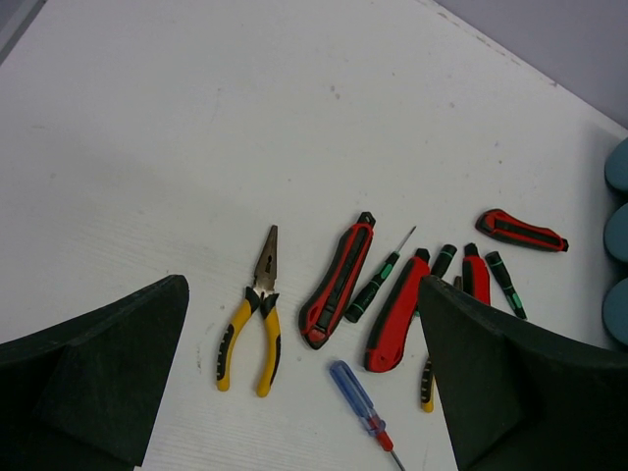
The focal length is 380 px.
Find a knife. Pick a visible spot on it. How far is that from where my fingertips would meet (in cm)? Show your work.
Where the fingertips would meet: pixel (301, 283), depth: about 14.9 cm
Knife: pixel (339, 280), depth: about 39.2 cm
Forward = object depth - fingertip depth = 39.2 - 14.9 = 24.3 cm
Right of the fingertips: about 2.9 cm
Down from the fingertips: about 2.3 cm
Straight-line distance = sqrt(forward^2 + right^2 + down^2) = sqrt(24.3^2 + 2.9^2 + 2.3^2) = 24.6 cm
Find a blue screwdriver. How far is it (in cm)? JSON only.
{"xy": [358, 397], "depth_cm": 38.0}
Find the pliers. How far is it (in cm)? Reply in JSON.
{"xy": [270, 345], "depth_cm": 36.1}
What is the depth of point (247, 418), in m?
0.350
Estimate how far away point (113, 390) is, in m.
0.096
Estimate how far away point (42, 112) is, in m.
0.340
